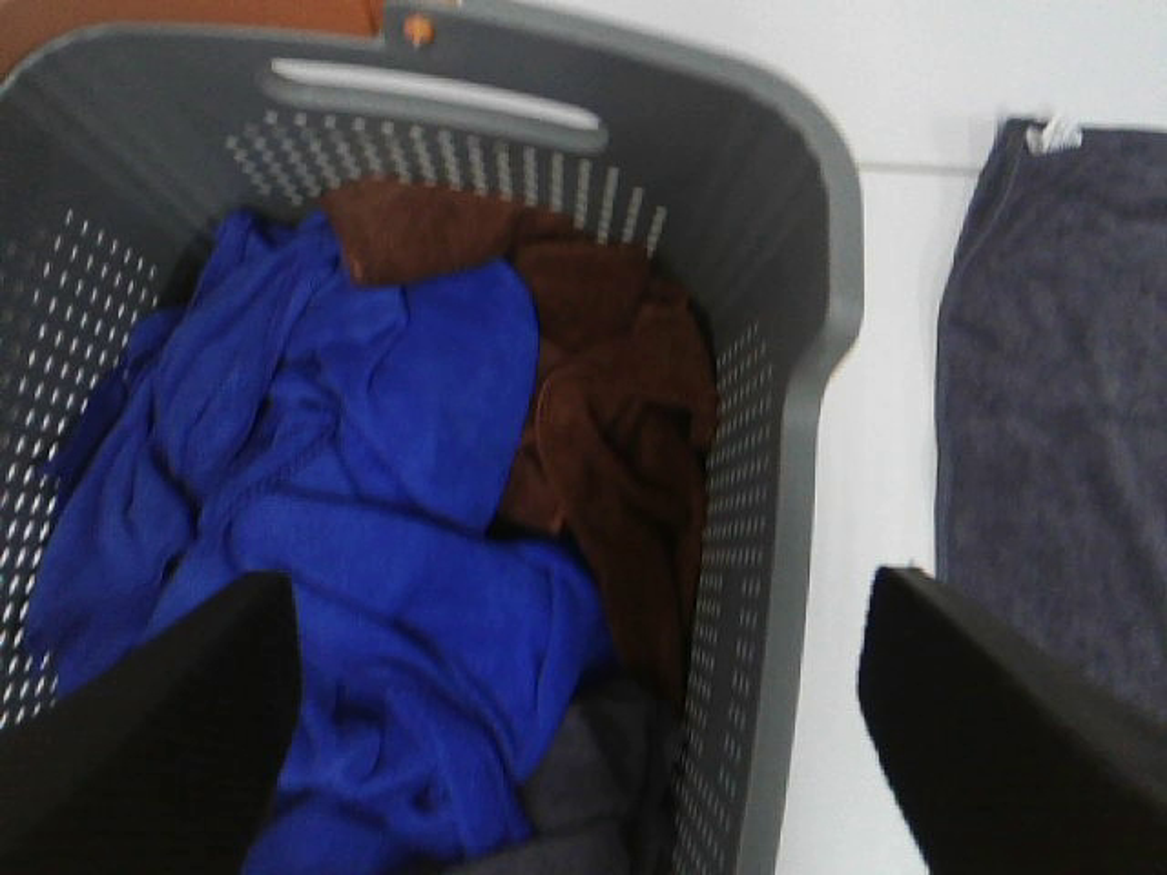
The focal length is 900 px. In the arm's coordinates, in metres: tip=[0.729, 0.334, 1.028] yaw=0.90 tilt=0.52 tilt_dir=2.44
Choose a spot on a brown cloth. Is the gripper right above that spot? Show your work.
Brown cloth: pixel (602, 403)
Where the gripper would land: (555, 572)
Error right in the image: about 0.019 m
Error up in the image: about 0.068 m
Image right, in the arm's axes = (cos(yaw), sin(yaw)) = (cos(0.90), sin(0.90)) = (0.622, 0.783)
Image up, in the arm's axes = (-sin(yaw), cos(yaw)) = (-0.783, 0.622)
Move = error right * image right + error up * image up = 0.019 * (0.622, 0.783) + 0.068 * (-0.783, 0.622) = (-0.041, 0.057) m
Target = tip + move = (0.729, 0.334) + (-0.041, 0.057) = (0.688, 0.391) m
Distance to move = sqrt((-0.041)^2 + 0.057^2) = 0.070 m
Lined up (within 0.02 m)? 0.070 >= 0.02, so no
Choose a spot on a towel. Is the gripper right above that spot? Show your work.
Towel: pixel (1058, 403)
Where the gripper would land: (555, 572)
Error right in the image: about 0.241 m
Error up in the image: about 0.080 m
Image right, in the arm's axes = (cos(yaw), sin(yaw)) = (cos(0.90), sin(0.90)) = (0.622, 0.783)
Image up, in the arm's axes = (-sin(yaw), cos(yaw)) = (-0.783, 0.622)
Move = error right * image right + error up * image up = 0.241 * (0.622, 0.783) + 0.080 * (-0.783, 0.622) = (0.087, 0.238) m
Target = tip + move = (0.729, 0.334) + (0.087, 0.238) = (0.816, 0.572) m
Distance to move = sqrt(0.087^2 + 0.238^2) = 0.253 m
Lined up (within 0.02 m)? 0.253 >= 0.02, so no
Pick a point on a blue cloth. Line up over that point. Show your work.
Blue cloth: pixel (330, 513)
Where the gripper would land: (555, 572)
Error right in the image: about -0.084 m
Error up in the image: about 0.022 m
Image right, in the arm's axes = (cos(yaw), sin(yaw)) = (cos(0.90), sin(0.90)) = (0.622, 0.783)
Image up, in the arm's axes = (-sin(yaw), cos(yaw)) = (-0.783, 0.622)
Move = error right * image right + error up * image up = -0.084 * (0.622, 0.783) + 0.022 * (-0.783, 0.622) = (-0.069, -0.052) m
Target = tip + move = (0.729, 0.334) + (-0.069, -0.052) = (0.660, 0.282) m
Distance to move = sqrt((-0.069)^2 + (-0.052)^2) = 0.086 m
Lined up already (within 0.02 m)? 0.086 >= 0.02, so no
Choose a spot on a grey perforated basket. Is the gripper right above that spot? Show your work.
Grey perforated basket: pixel (821, 239)
Where the gripper would land: (555, 572)
Error right in the image: about 0.070 m
Error up in the image: about 0.095 m
Image right, in the arm's axes = (cos(yaw), sin(yaw)) = (cos(0.90), sin(0.90)) = (0.622, 0.783)
Image up, in the arm's axes = (-sin(yaw), cos(yaw)) = (-0.783, 0.622)
Move = error right * image right + error up * image up = 0.070 * (0.622, 0.783) + 0.095 * (-0.783, 0.622) = (-0.031, 0.114) m
Target = tip + move = (0.729, 0.334) + (-0.031, 0.114) = (0.698, 0.448) m
Distance to move = sqrt((-0.031)^2 + 0.114^2) = 0.118 m
Lined up (within 0.02 m)? 0.118 >= 0.02, so no
